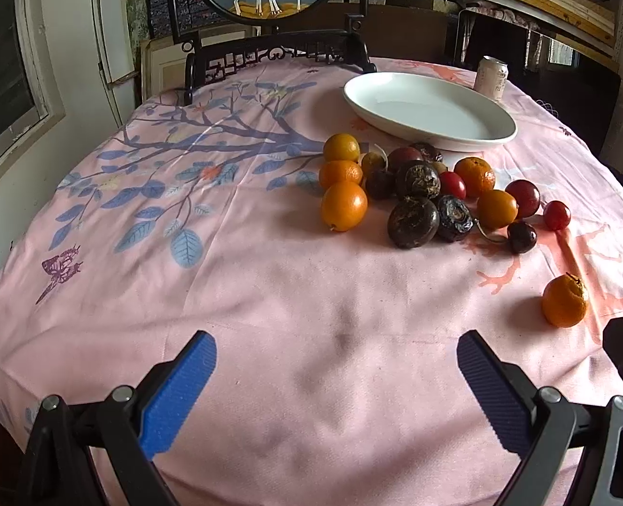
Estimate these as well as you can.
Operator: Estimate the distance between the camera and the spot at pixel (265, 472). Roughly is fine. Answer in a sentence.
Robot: The depth is 12 centimetres.
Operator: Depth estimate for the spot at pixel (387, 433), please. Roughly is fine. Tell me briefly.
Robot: About 13 centimetres.
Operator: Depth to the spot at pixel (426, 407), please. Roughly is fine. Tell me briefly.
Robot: Around 14 centimetres.
